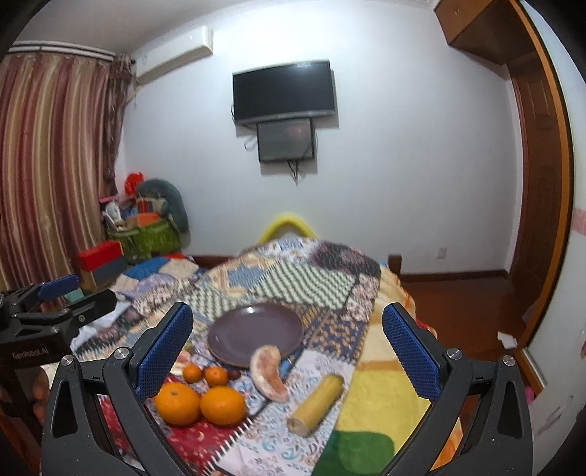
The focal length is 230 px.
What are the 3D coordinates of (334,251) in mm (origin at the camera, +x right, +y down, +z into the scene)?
(180, 31, 829)

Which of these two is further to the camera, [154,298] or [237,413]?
[154,298]

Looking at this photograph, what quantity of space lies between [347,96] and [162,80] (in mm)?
1696

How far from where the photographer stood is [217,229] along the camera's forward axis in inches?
72.41

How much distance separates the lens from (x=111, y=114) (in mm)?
1448

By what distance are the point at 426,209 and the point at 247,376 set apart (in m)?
1.661

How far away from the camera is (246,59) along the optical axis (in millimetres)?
1335

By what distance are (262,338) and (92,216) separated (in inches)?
76.01

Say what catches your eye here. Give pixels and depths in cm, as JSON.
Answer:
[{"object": "empty purple plate", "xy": [255, 334], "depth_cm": 43.0}, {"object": "wooden floor", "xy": [465, 311], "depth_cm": 118.0}, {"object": "green basket", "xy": [146, 237], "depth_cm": 150.4}]

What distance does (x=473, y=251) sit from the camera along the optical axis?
1.464 m

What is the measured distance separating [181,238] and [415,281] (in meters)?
2.092

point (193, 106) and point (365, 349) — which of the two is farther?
point (193, 106)

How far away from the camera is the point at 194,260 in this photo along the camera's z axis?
1.228m

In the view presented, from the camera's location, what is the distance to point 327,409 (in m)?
0.255

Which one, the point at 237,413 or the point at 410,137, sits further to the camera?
the point at 410,137

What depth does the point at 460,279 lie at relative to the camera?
5.107ft

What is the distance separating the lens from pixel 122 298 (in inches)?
30.56

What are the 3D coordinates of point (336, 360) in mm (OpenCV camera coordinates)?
(88, 205, 351)
